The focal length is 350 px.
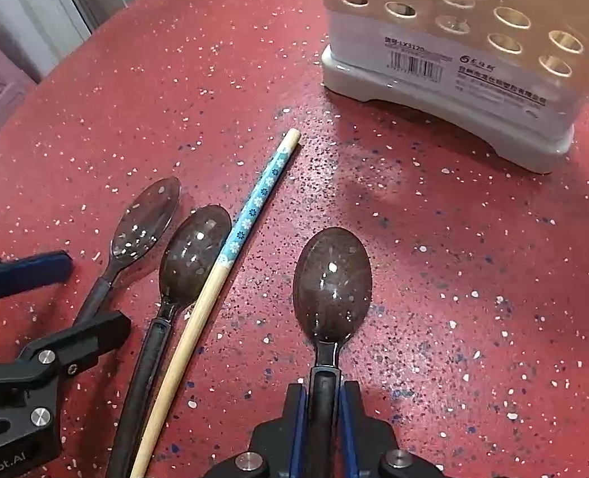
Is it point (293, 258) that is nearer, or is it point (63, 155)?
point (293, 258)

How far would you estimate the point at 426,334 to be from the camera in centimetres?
12.7

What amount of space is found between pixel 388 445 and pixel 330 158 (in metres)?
0.140

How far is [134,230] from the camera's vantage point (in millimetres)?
156

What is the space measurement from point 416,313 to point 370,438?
0.218 ft

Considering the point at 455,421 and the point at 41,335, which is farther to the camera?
the point at 41,335

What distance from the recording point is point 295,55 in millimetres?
235

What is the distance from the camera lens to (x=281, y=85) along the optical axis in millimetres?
216

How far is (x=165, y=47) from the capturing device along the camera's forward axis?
28.6 centimetres

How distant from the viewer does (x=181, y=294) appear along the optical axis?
149 mm

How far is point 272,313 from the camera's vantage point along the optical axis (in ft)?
0.463

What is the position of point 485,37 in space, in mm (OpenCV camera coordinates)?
(79, -95, 117)

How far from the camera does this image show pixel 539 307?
124 mm

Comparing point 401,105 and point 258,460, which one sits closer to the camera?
point 258,460

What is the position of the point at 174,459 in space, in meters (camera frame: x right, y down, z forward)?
(-0.053, 0.089, 0.116)

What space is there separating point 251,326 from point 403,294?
65mm
